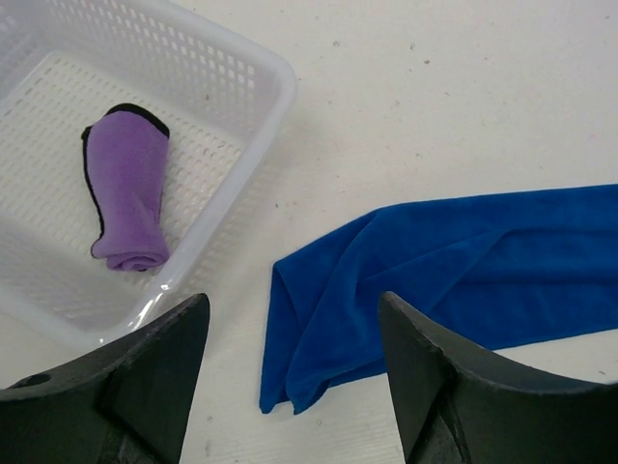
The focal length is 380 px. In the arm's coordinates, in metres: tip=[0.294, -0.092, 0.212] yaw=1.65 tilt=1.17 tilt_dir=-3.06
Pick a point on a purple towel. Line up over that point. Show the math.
Purple towel: pixel (127, 144)
Where the gripper would land: (303, 333)
Offset right in the picture ≈ -0.153 m
Offset up in the picture ≈ 0.155 m
Picture right, in the arm's axes = (cos(yaw), sin(yaw)) = (cos(1.65), sin(1.65)) = (-0.079, 0.997)
Picture up, in the arm's axes = (-sin(yaw), cos(yaw)) = (-0.997, -0.079)
Move = offset right × picture right + offset up × picture up = -0.153 × (-0.079, 0.997) + 0.155 × (-0.997, -0.079) = (-0.142, -0.165) m
Target = tip + move = (0.294, -0.092) + (-0.142, -0.165) = (0.152, -0.257) m
Distance to move = √((-0.142)² + (-0.165)²) = 0.218 m
Already lined up (within 0.02 m)? 0.218 ≥ 0.02, so no
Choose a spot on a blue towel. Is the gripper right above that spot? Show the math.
Blue towel: pixel (512, 270)
Where the gripper would land: (303, 333)
Offset right in the picture ≈ 0.195 m
Offset up in the picture ≈ 0.058 m
Picture right, in the arm's axes = (cos(yaw), sin(yaw)) = (cos(1.65), sin(1.65)) = (-0.079, 0.997)
Picture up, in the arm's axes = (-sin(yaw), cos(yaw)) = (-0.997, -0.079)
Move = offset right × picture right + offset up × picture up = 0.195 × (-0.079, 0.997) + 0.058 × (-0.997, -0.079) = (-0.073, 0.190) m
Target = tip + move = (0.294, -0.092) + (-0.073, 0.190) = (0.221, 0.098) m
Distance to move = √((-0.073)² + 0.190²) = 0.204 m
Lined up (within 0.02 m)? 0.204 ≥ 0.02, so no
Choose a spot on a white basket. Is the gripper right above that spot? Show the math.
White basket: pixel (78, 57)
Where the gripper would land: (303, 333)
Offset right in the picture ≈ -0.254 m
Offset up in the picture ≈ 0.297 m
Picture right, in the arm's axes = (cos(yaw), sin(yaw)) = (cos(1.65), sin(1.65)) = (-0.079, 0.997)
Picture up, in the arm's axes = (-sin(yaw), cos(yaw)) = (-0.997, -0.079)
Move = offset right × picture right + offset up × picture up = -0.254 × (-0.079, 0.997) + 0.297 × (-0.997, -0.079) = (-0.276, -0.277) m
Target = tip + move = (0.294, -0.092) + (-0.276, -0.277) = (0.018, -0.369) m
Distance to move = √((-0.276)² + (-0.277)²) = 0.391 m
Lined up (within 0.02 m)? 0.391 ≥ 0.02, so no
